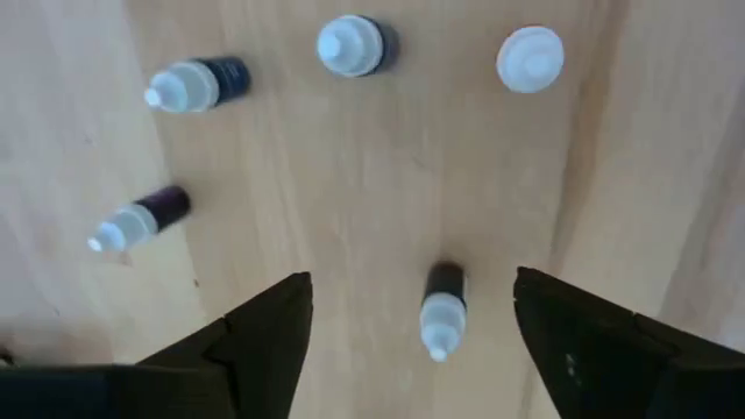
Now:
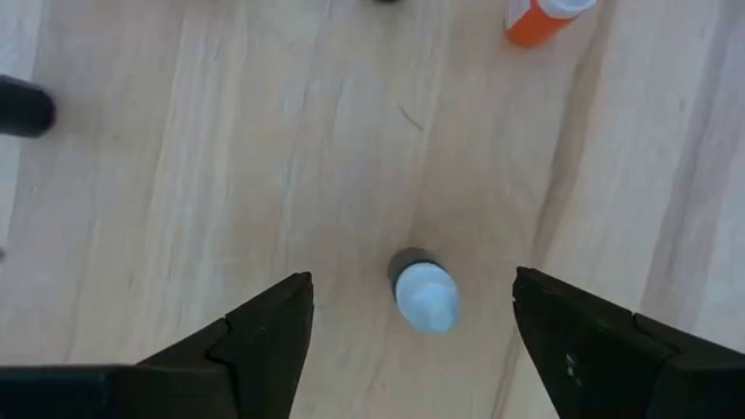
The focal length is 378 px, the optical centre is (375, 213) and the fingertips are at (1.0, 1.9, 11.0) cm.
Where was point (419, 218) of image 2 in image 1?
[445, 238]
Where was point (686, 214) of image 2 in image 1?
[720, 219]
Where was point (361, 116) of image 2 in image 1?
[381, 167]
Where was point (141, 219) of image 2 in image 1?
[258, 255]
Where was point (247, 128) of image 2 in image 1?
[303, 189]
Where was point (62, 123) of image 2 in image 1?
[195, 205]
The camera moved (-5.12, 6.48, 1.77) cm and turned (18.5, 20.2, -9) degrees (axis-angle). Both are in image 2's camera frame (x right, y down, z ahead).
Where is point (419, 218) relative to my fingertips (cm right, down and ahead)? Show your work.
Match in image 1: (445, 238)
Lens distortion: small
Corrected for the turn = (445, 238) rotated by (-18.5, -20.2, 9) degrees = (294, 369)
Disparity in y = 369 - 218 = 151 px
Pixels from centre = 369 - 213 = 156 px
Depth = (focal length · move down - pixels from centre · move ahead) / disparity = (378 · 6.48 - 156 · 1.77) / 151 = (2449.44 - 276.12) / 151 = 2173.32 / 151 = 14.4 cm
Right of the camera = (x - centre x) · depth / focal length = (419 - 375) · 14.4 / 378 = 1.7 cm
Down from the camera = (y - centre y) · depth / focal length = (218 - 213) · 14.4 / 378 = 0.2 cm
Offset = (right, down, depth) - fingertips = (1.7, 0.2, 14.4) - (1.0, 1.9, 11.0) = (0.7, -1.7, 3.4) cm
Between the fingers? no
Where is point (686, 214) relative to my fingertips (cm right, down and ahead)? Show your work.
Match in image 1: (720, 219)
Lens distortion: small
Corrected for the turn = (720, 219) rotated by (-18.5, -20.2, 9) degrees = (531, 370)
Disparity in y = 370 - 214 = 156 px
Pixels from centre = 370 - 213 = 157 px
Depth = (focal length · move down - pixels from centre · move ahead) / disparity = (378 · 6.48 - 157 · 1.77) / 156 = (2449.44 - 277.89) / 156 = 2171.55 / 156 = 13.9 cm
Right of the camera ≈ 11.6 cm
Down from the camera ≈ 0.0 cm
Offset = (right, down, depth) - fingertips = (11.6, 0.0, 13.9) - (1.0, 1.9, 11.0) = (10.6, -1.9, 2.9) cm
Between the fingers? no
